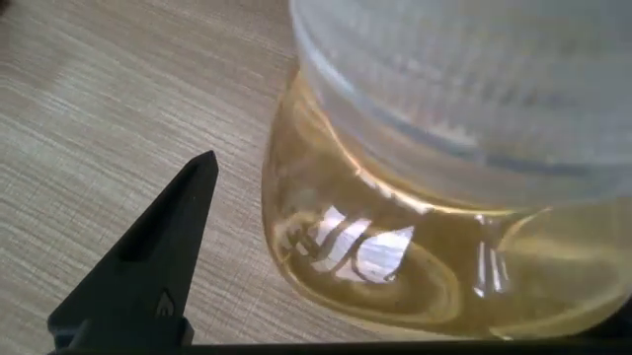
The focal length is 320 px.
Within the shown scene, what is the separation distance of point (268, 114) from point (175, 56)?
3.10 inches

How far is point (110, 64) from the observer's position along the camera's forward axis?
0.712ft

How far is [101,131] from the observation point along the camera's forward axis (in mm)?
204

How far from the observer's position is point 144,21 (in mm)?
227

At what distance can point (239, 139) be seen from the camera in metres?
0.202

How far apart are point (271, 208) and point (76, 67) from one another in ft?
0.553

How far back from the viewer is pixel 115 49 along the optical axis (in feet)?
0.723

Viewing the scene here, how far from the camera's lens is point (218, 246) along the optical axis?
186 millimetres

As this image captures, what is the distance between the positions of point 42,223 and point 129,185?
0.054 meters

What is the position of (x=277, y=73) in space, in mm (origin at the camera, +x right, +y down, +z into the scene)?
(-25, -70, 214)

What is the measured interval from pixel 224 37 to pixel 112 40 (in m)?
0.079

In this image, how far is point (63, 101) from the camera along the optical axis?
20.9 cm

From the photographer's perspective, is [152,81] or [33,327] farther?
[152,81]

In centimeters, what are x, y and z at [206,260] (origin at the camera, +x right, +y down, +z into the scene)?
(-6.2, 4.7, 18.3)

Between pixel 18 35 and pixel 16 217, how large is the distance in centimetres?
13.2

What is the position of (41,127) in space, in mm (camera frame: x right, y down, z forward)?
(-176, -32, 205)

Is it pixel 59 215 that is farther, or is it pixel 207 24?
pixel 207 24

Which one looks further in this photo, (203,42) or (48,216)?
(203,42)

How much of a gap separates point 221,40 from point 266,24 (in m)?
0.033

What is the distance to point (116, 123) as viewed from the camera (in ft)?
0.676

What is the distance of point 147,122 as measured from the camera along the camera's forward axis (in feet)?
0.675
